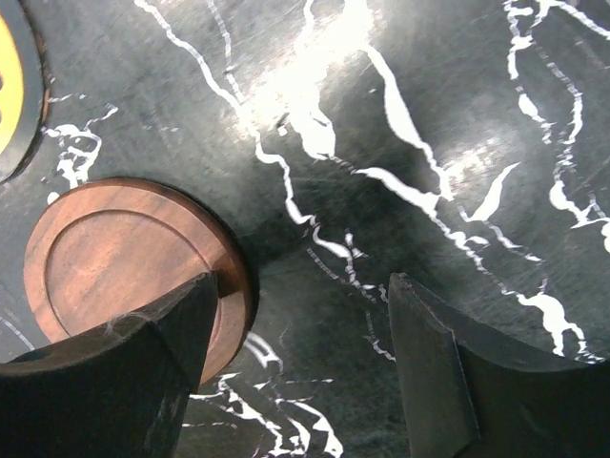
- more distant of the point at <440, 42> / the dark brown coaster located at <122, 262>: dark brown coaster located at <122, 262>
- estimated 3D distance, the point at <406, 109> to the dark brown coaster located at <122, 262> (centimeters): 11.6
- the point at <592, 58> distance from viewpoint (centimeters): 12.1
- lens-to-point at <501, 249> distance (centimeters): 14.3
